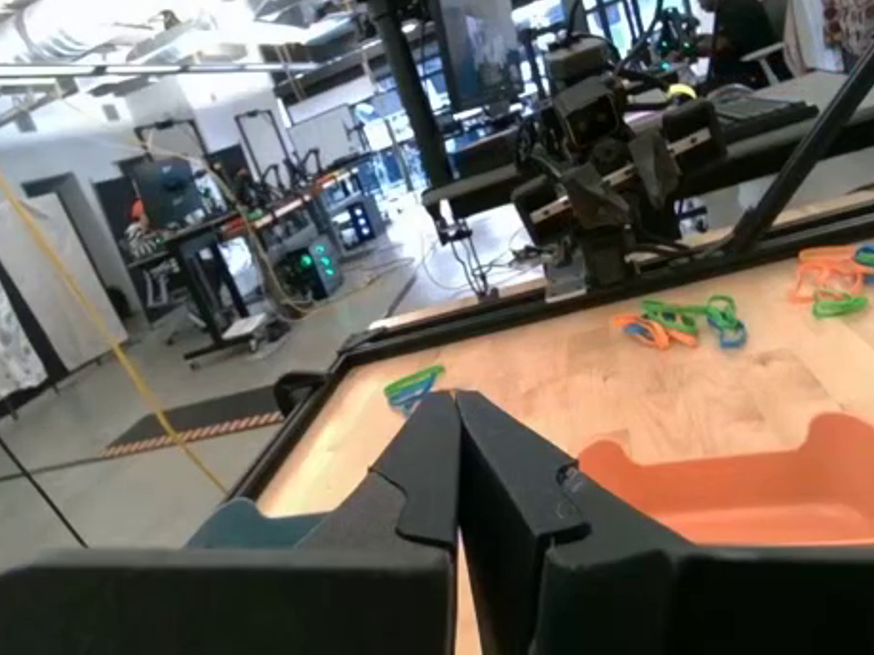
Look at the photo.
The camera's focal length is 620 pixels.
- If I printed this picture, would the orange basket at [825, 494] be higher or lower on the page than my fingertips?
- Lower.
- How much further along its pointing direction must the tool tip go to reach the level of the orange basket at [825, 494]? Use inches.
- 7.3 inches.
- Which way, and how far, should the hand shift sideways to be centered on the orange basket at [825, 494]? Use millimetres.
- 219 millimetres to the right.
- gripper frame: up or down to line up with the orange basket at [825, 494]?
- Down.
